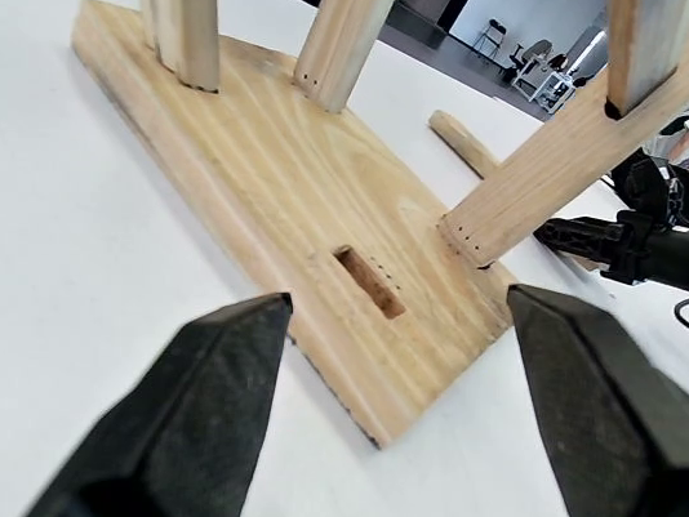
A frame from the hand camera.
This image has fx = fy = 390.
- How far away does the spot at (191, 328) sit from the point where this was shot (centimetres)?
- 7.3 centimeters
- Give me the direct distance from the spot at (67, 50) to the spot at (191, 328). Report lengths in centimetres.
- 21.3 centimeters
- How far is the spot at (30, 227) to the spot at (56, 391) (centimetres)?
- 5.9 centimeters
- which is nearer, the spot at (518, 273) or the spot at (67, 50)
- The spot at (67, 50)
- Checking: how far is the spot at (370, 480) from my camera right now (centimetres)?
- 13.0 centimeters
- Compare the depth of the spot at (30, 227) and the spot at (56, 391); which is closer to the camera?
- The spot at (56, 391)
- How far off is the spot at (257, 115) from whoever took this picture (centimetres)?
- 22.0 centimeters
